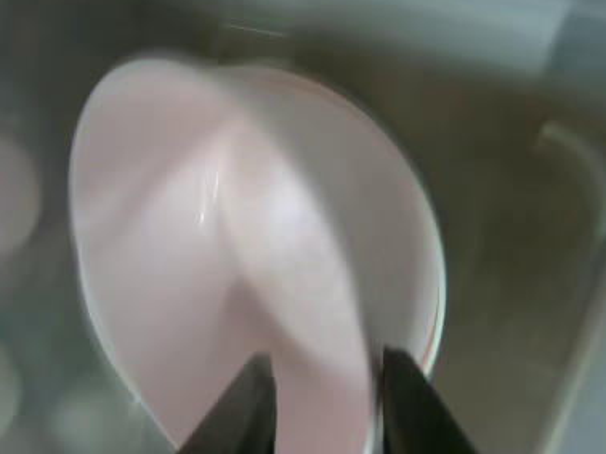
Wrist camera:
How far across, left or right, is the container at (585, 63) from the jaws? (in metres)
0.081 to the right
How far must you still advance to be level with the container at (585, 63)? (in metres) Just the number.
0.087
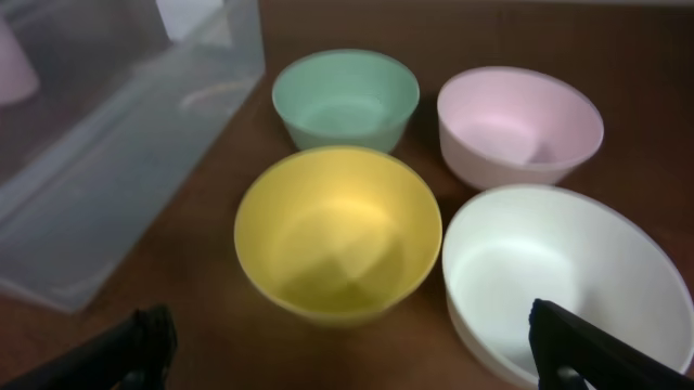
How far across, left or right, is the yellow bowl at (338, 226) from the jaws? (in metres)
0.005 to the left
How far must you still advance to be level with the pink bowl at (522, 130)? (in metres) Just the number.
0.242
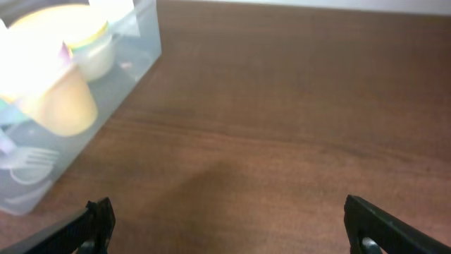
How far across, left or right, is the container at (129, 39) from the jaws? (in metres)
0.119 to the left
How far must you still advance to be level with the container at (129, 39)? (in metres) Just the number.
0.230
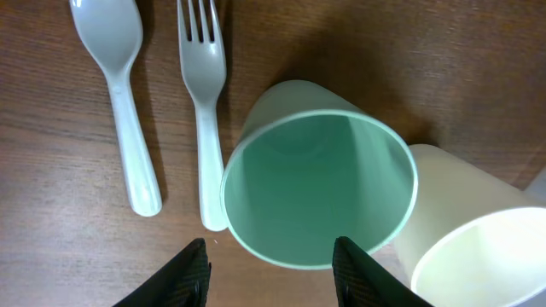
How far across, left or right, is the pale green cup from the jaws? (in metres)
0.027 to the right
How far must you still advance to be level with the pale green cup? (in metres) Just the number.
0.068
